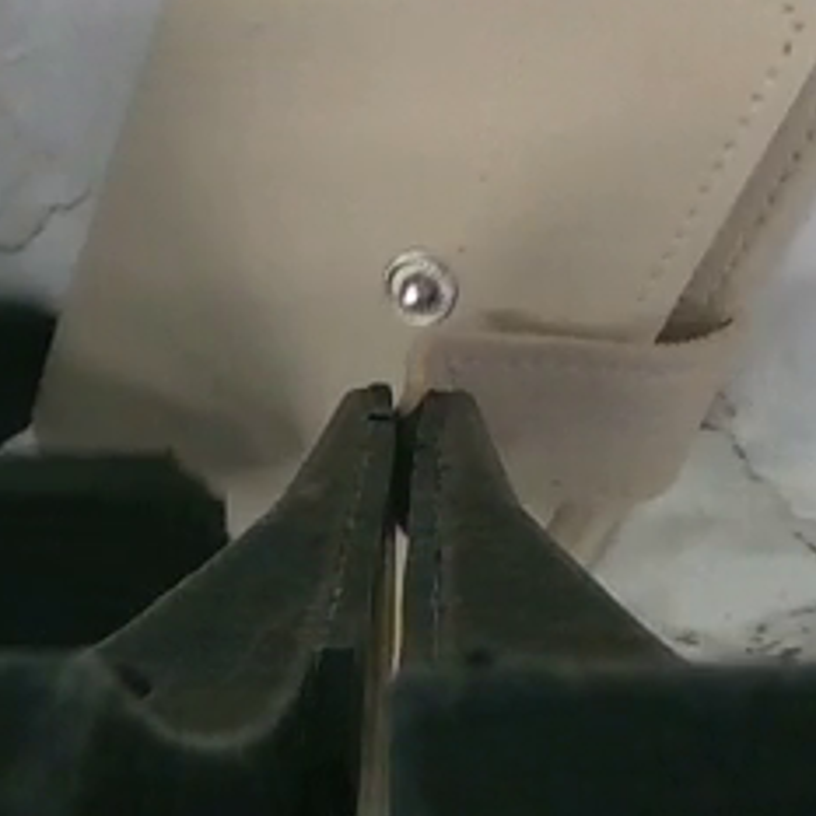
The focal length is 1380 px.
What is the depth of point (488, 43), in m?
0.154
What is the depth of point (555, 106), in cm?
15.1
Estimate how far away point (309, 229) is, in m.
0.169
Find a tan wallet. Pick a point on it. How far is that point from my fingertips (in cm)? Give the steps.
Where the fingertips would meet: at (422, 428), depth ≈ 14.9 cm
Tan wallet: at (492, 113), depth ≈ 15.5 cm
Forward = object depth − fingertip depth = 15.5 − 14.9 = 0.6 cm
Right of the fingertips ≈ 0.8 cm
Down from the fingertips ≈ -3.5 cm
Total distance = √(forward² + right² + down²) = √(0.6² + 0.8² + (-3.5)²) = 3.6 cm
